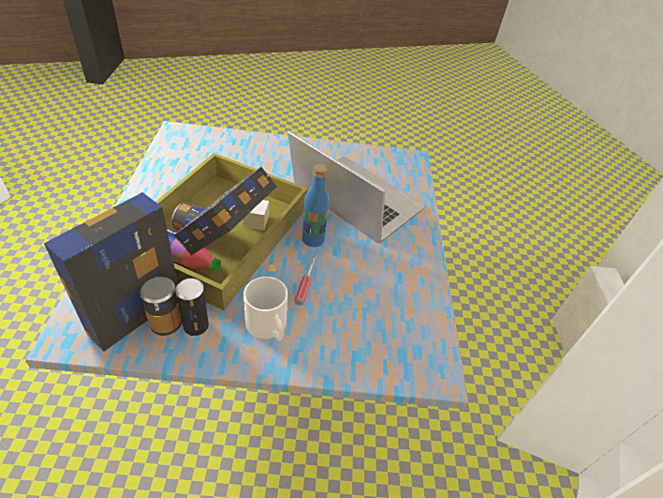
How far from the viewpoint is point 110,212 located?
858mm

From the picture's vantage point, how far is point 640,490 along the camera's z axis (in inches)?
27.27

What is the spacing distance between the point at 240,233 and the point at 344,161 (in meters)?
0.438

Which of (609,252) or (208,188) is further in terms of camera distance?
(609,252)

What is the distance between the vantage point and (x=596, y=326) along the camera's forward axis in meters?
1.119

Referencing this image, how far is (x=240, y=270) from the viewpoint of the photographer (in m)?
1.062

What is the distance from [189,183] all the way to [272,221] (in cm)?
24.4

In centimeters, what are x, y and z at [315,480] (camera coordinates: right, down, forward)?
(-5.0, 70.4, 146.0)

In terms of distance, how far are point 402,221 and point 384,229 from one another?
0.064 m

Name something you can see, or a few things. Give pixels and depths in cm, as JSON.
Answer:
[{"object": "mug", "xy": [266, 298], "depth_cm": 106.4}, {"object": "bottle", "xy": [316, 209], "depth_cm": 113.4}, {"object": "box", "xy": [226, 212], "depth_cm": 97.7}, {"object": "laptop", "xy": [354, 191], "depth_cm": 117.9}]

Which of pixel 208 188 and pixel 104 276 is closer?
pixel 104 276

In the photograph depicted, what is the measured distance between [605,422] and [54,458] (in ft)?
5.259

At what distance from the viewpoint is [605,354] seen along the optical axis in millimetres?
1166

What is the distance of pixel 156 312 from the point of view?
0.942 m

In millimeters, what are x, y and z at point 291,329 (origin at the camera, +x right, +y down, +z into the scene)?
(-88, 177, 1048)

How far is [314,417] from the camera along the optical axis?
5.231ft

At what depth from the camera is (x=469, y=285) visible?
206.9 centimetres

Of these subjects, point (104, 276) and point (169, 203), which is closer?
point (104, 276)
